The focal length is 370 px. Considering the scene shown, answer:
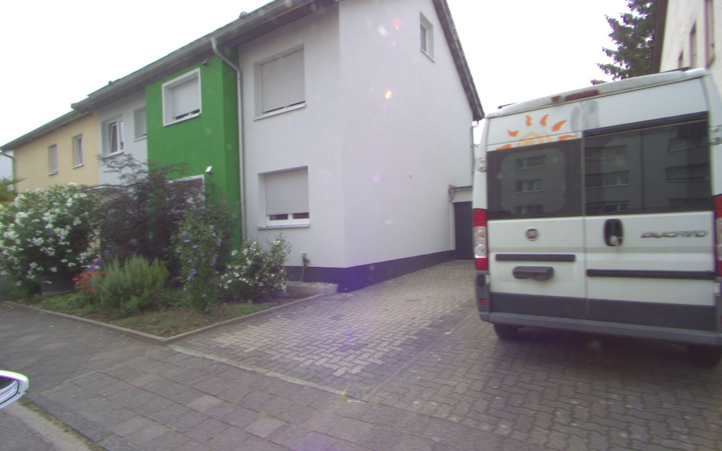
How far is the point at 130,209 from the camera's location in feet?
25.2

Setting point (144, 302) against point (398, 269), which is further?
point (398, 269)

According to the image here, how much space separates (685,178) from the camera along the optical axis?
2.92m

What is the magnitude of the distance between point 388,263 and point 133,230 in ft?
19.0

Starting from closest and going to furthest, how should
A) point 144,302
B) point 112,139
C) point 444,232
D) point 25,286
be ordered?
point 144,302, point 25,286, point 444,232, point 112,139

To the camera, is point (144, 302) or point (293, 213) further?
point (293, 213)

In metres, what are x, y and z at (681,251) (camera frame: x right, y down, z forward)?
(2.53, 0.20, 2.95)

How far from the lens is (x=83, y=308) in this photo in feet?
22.9

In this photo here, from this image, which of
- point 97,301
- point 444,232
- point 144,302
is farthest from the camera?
point 444,232

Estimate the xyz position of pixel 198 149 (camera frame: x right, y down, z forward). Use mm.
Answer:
(-4293, -1936, 9893)

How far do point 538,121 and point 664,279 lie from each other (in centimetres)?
166

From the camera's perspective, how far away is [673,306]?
2940mm

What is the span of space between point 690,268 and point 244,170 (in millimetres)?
8795

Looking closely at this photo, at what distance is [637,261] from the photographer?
311 centimetres

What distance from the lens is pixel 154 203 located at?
811cm

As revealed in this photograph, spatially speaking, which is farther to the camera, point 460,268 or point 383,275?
point 460,268

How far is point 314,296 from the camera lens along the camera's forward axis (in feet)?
24.4

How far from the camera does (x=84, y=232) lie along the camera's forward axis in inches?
347

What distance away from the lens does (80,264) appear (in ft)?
29.0

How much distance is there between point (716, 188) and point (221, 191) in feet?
29.7

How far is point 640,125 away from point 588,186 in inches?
23.0

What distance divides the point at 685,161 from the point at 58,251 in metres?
10.6

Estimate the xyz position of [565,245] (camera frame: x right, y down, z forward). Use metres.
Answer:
(1.85, 0.18, 3.38)
